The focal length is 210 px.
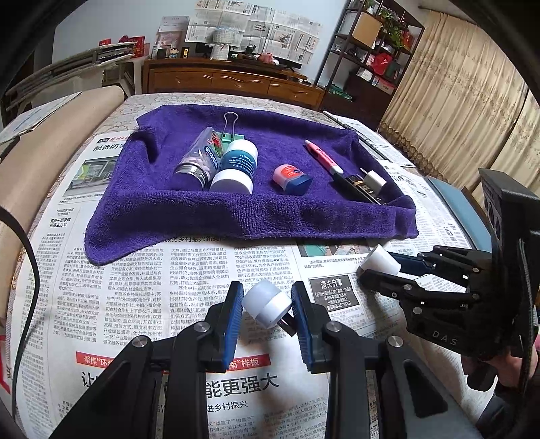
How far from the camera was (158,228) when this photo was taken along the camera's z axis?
14.0 cm

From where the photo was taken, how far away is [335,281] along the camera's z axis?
0.546 feet

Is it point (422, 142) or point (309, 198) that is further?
point (422, 142)

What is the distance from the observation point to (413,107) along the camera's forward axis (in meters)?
1.707

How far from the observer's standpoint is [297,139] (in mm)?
316

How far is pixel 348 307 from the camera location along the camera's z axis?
15.3 centimetres

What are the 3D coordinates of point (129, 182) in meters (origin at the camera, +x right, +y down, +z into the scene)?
(-0.107, -0.041, 0.134)

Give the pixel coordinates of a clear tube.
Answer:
(201, 157)

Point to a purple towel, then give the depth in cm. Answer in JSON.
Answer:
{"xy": [236, 209], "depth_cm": 14.4}

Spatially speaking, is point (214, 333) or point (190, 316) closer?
point (214, 333)

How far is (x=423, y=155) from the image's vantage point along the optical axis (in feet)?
5.958

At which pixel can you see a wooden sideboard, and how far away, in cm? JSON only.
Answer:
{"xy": [230, 81], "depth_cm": 151.9}

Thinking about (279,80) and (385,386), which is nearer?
(385,386)

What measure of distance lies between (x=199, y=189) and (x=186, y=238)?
42 mm

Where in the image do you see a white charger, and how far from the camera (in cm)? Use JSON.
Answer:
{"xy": [373, 181], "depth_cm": 25.2}

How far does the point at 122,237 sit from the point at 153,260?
31mm

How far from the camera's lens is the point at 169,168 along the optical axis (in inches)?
7.71

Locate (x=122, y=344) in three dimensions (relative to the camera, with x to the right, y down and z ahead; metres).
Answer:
(-0.091, 0.069, 0.093)

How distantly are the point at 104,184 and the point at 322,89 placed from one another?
2.327 meters

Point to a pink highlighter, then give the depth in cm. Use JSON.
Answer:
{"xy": [322, 157], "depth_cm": 27.3}

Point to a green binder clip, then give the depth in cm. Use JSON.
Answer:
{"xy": [231, 135], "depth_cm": 22.9}

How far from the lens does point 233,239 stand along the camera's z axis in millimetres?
166

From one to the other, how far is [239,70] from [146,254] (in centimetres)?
205.7
